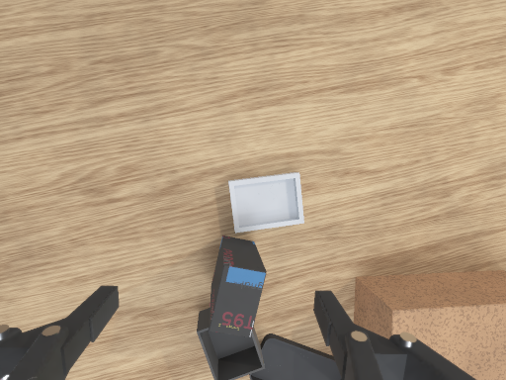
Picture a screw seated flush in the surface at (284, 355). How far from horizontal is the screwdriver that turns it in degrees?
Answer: 90 degrees
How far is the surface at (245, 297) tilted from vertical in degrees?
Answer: 90 degrees
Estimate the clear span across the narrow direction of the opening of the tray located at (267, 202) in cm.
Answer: 4.9 cm
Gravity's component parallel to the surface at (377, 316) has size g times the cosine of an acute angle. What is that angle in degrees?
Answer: 0 degrees
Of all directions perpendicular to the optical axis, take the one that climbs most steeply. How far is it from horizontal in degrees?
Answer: 9 degrees
